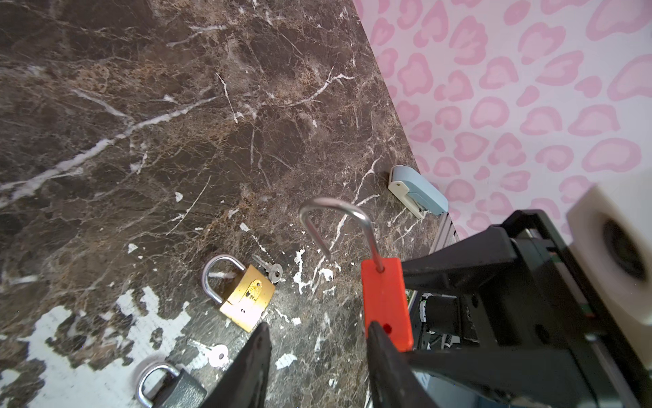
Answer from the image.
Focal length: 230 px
width of the blue-and-white stapler: 2.6 inches.
closer one (the grey padlock at pixel (172,388), the red padlock at pixel (386,300)): The red padlock.
farther of the brass padlock at pixel (247,296) and the small key: The small key.
